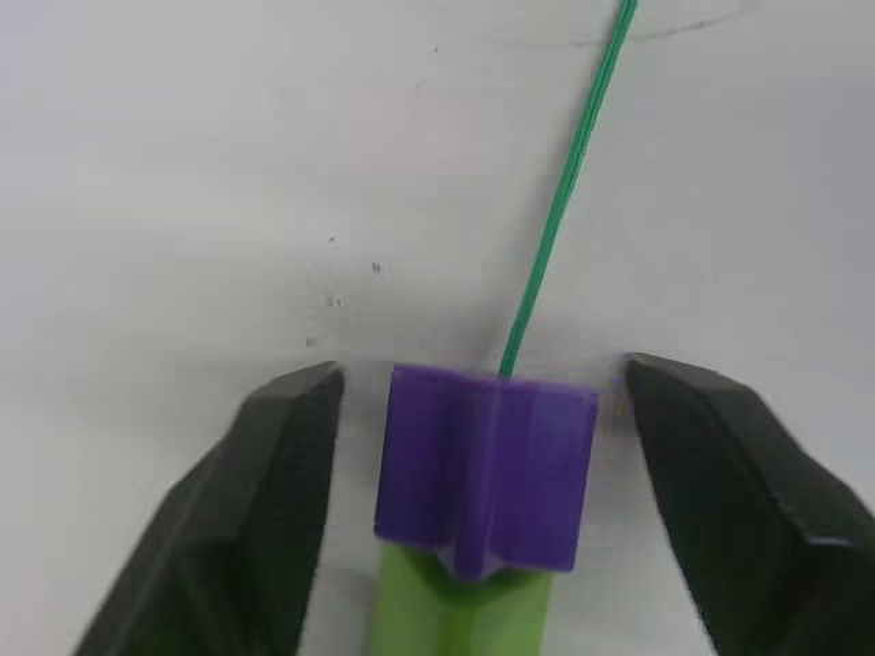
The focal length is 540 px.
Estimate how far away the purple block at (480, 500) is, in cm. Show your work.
Physical size ≈ 2.9 cm
Edges: (469, 582), (497, 377)
Size in pixels = √((497 - 469)² + (582 - 377)²) = 207 px
Distance = focal length · physical size / size in pixels = 540 · 2.9 / 207 = 7.6 cm
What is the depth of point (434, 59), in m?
0.11
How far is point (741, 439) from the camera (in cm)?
6.6
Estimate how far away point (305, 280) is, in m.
0.11
